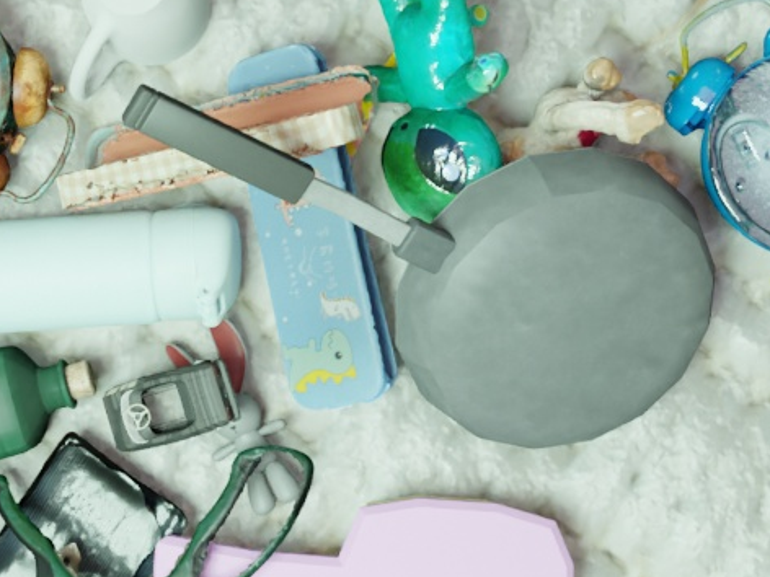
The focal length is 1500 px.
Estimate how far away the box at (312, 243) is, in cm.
85.1
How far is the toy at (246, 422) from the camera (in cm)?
85.9
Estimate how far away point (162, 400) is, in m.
0.826
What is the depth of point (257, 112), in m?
0.810
